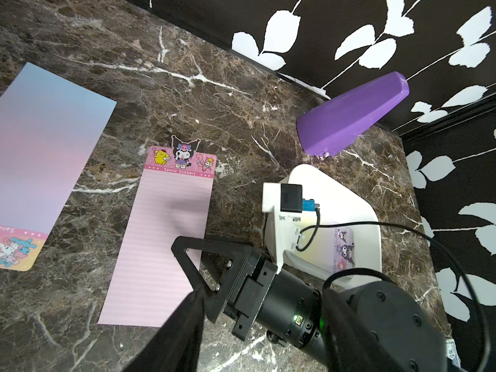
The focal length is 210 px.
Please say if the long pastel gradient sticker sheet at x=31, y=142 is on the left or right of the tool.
For the long pastel gradient sticker sheet at x=31, y=142, it's left.

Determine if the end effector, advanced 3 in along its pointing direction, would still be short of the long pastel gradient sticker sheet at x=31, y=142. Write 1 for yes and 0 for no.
1

